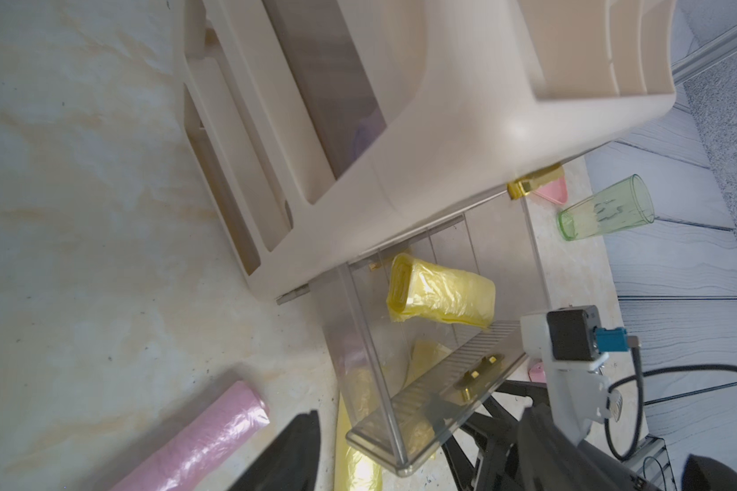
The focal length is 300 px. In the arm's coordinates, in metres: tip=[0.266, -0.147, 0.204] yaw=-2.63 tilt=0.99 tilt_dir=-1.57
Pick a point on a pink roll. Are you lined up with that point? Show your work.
Pink roll: pixel (166, 478)
Spot straight below the gripper: (268, 390)
Offset right in the image ≈ -0.056 m
Offset up in the image ≈ -0.042 m
Image right, in the arm's axes = (cos(yaw), sin(yaw)) = (cos(-2.63), sin(-2.63)) = (-0.872, -0.490)
Image up, in the arm's axes = (-sin(yaw), cos(yaw)) = (0.490, -0.872)
Move = offset right × image right + offset up × image up = -0.056 × (-0.872, -0.490) + (-0.042) × (0.490, -0.872) = (0.028, 0.064) m
Goal = tip + move = (0.266, -0.147) + (0.028, 0.064) = (0.294, -0.083) m
Distance to move = √(0.028² + 0.064²) = 0.070 m
Lined up (within 0.02 m)? 0.070 ≥ 0.02, so no
